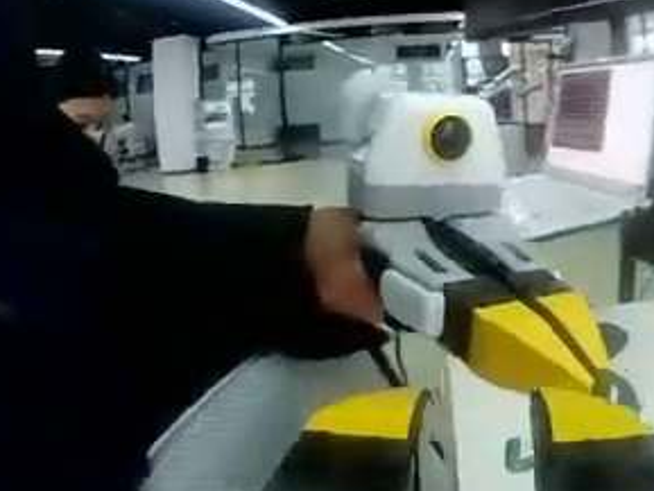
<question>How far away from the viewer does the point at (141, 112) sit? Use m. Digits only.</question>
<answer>7.12</answer>
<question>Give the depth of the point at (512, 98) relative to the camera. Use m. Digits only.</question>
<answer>4.57</answer>
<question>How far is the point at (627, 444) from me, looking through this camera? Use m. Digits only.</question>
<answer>0.08</answer>
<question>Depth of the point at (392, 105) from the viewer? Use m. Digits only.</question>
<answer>0.22</answer>
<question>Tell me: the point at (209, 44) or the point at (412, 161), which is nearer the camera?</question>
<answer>point at (412, 161)</answer>
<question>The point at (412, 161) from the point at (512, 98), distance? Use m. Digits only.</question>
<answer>4.98</answer>
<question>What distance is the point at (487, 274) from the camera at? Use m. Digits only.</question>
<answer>0.20</answer>
